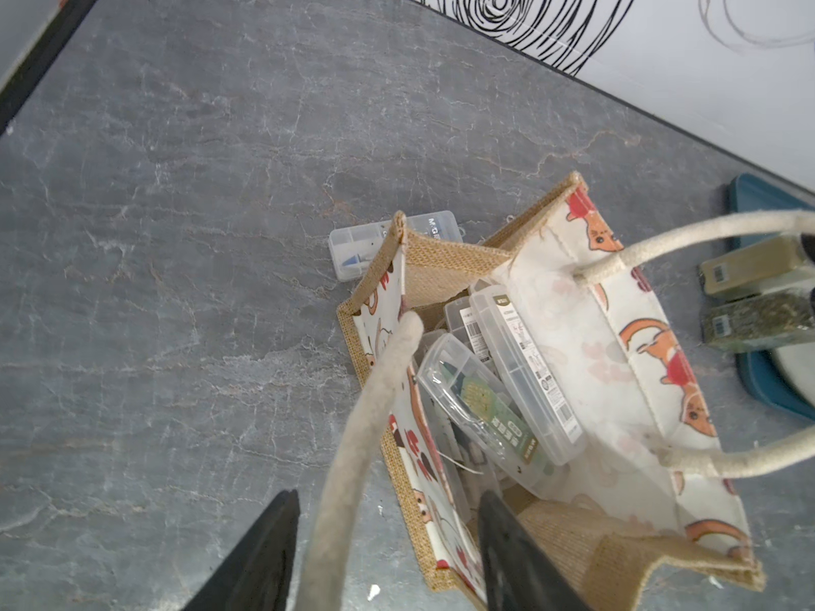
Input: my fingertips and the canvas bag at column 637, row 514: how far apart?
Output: Around 8.0 inches, I'd say.
